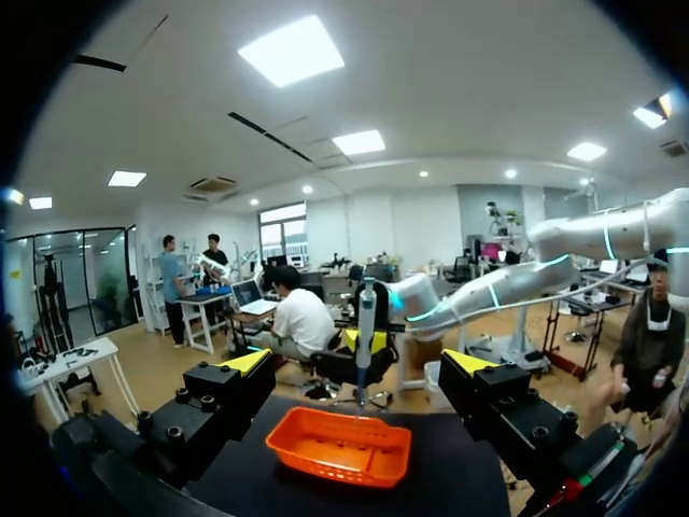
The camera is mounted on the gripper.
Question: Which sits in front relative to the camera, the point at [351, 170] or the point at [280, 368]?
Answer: the point at [280, 368]

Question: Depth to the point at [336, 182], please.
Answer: 4.32 m

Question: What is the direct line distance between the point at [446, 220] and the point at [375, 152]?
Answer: 2.52 m

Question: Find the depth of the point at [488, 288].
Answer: 0.49 m

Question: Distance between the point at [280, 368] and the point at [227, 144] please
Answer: 2.69 m

